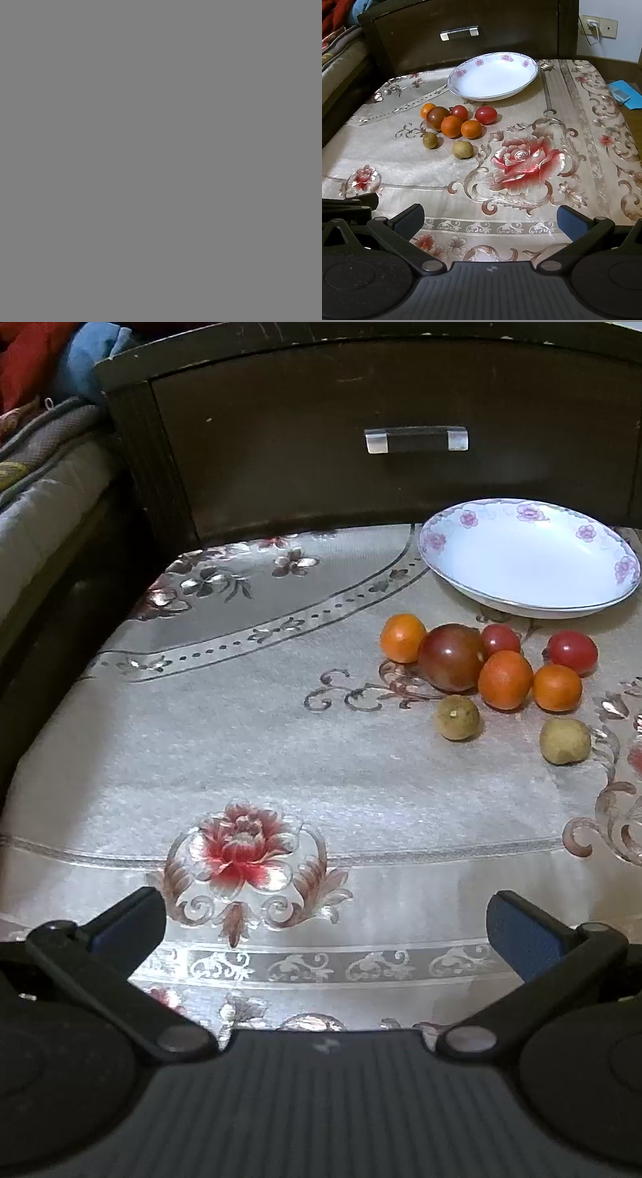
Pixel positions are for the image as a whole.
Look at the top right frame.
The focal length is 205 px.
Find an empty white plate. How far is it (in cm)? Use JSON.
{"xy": [494, 76], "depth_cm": 41.2}
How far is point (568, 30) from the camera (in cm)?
37.1
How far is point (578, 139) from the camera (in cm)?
28.2
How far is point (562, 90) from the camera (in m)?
0.363
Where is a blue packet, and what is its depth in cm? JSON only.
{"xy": [625, 97], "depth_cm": 71.5}
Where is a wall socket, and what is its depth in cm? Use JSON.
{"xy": [592, 25], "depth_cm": 65.6}
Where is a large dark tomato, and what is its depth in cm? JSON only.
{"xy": [437, 117], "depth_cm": 31.6}
